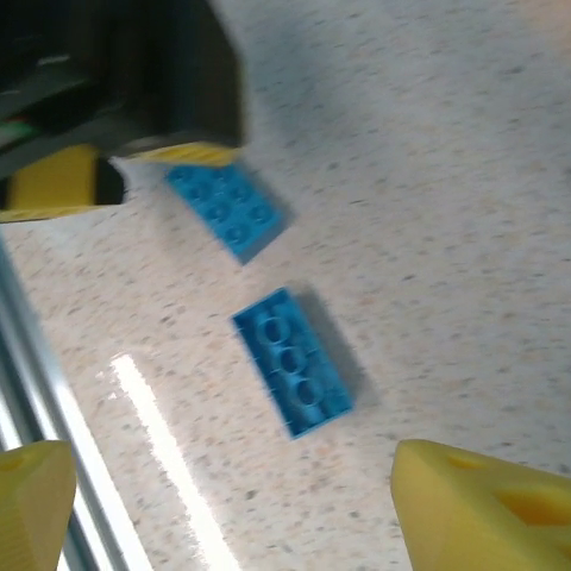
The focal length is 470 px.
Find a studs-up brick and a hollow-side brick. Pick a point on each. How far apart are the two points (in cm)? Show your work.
Studs-up brick: at (226, 208), depth ~ 24.3 cm
Hollow-side brick: at (293, 359), depth ~ 21.6 cm
Difference in the image plane ~ 8.1 cm
Depth difference = 24.3 - 21.6 = 2.7 cm
Total distance = sqrt(difference in the image plane**2 + depth difference**2) = sqrt(8.1**2 + 2.7**2) = 8.5 cm
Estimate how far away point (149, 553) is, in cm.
23.1
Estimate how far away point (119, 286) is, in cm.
27.0
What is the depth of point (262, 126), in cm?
27.0
